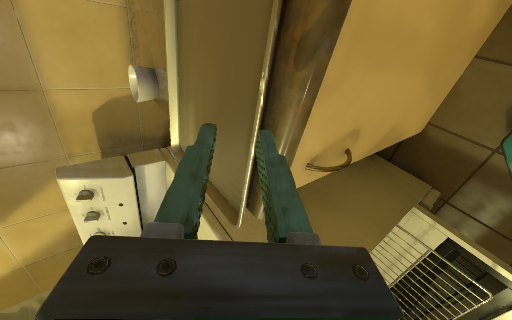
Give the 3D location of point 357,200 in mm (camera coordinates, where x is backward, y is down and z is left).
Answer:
(-676, 128, -320)

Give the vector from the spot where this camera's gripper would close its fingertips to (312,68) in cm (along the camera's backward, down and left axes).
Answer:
(-2.6, -6.4, -6.6)

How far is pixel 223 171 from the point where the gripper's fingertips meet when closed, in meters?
0.188

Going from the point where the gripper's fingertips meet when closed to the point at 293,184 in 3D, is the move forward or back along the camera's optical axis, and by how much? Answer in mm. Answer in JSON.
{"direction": "back", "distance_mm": 58}

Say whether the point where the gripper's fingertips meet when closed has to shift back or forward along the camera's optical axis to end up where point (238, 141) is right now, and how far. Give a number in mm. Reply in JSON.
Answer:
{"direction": "forward", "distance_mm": 128}

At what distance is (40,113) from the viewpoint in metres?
0.550

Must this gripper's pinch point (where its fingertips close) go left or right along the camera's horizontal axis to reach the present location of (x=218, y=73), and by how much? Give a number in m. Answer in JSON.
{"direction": "left", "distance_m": 0.037}

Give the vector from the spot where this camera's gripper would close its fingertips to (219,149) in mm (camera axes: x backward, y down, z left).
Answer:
(-175, 1, 43)

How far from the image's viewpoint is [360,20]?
0.746 ft

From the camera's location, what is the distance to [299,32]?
0.612ft

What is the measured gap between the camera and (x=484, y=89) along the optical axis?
714 millimetres

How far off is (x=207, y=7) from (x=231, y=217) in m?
0.297

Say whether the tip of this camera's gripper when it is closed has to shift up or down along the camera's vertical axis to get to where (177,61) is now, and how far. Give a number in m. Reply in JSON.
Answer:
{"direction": "up", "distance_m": 0.161}

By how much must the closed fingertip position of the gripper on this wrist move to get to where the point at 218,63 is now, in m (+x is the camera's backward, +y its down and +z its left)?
(-0.124, -0.112, 0.036)

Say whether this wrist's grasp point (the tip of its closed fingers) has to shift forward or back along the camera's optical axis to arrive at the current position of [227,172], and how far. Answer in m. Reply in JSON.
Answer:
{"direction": "forward", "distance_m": 0.171}

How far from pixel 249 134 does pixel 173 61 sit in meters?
0.235

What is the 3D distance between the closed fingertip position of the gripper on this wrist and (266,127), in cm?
8.6

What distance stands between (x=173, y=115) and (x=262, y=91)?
0.289 m

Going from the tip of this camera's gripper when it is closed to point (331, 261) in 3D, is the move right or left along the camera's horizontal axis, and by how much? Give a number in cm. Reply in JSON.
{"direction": "right", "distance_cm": 3.7}

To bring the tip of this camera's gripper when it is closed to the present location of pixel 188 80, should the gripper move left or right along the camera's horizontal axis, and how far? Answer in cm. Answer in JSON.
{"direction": "left", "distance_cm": 10.2}
